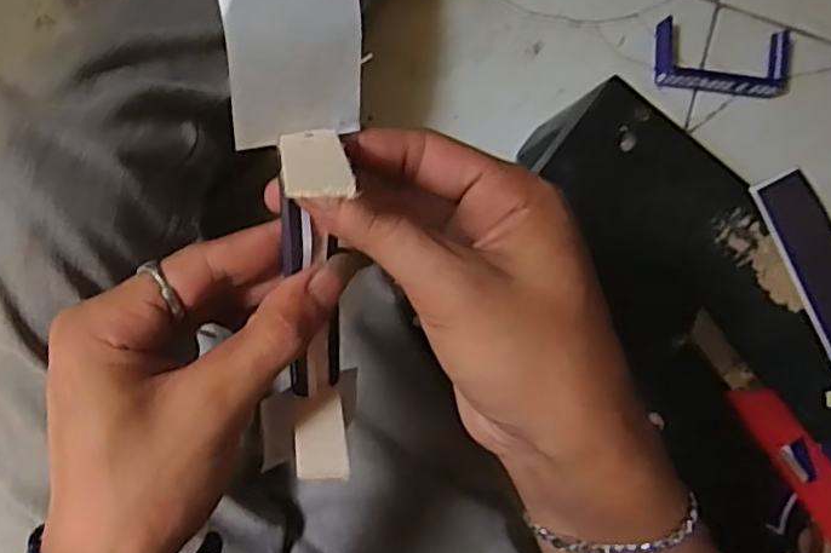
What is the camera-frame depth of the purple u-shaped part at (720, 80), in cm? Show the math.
Edge pixels: (654, 51), (791, 67)
Actual size parallel to the image plane ≈ 11.8 cm
Size in the image = √((791 − 654)² + (67 − 51)²) = 138 px
Focal length ≈ 690 px
Distance from the camera = focal length × actual size / size in the image = 690 × 11.8 / 138 = 59.0 cm
